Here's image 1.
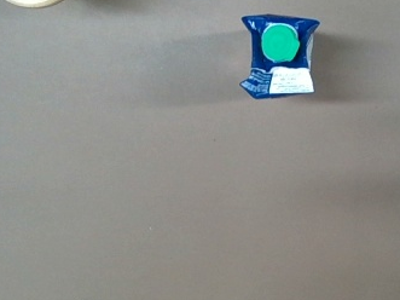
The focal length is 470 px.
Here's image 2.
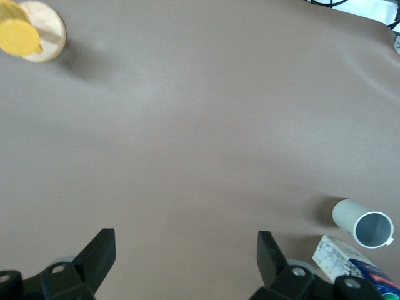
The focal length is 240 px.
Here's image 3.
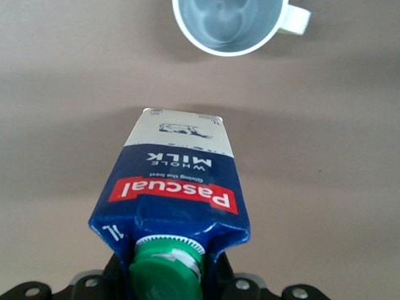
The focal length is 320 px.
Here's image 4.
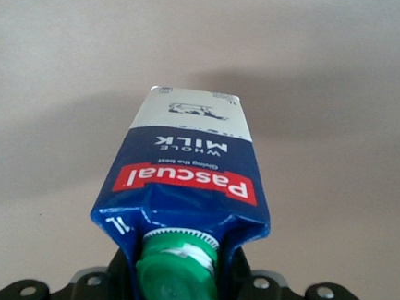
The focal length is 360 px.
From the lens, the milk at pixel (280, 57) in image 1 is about sixteen inches away.
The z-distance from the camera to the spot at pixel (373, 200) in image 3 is sixteen inches.
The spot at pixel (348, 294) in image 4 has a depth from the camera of four inches.
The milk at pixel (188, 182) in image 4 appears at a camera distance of six inches.
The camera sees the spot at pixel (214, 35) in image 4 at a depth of sixteen inches.
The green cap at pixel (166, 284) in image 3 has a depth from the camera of five inches.
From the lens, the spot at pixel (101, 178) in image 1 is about twenty-six inches away.
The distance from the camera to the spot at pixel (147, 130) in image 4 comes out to seven inches.
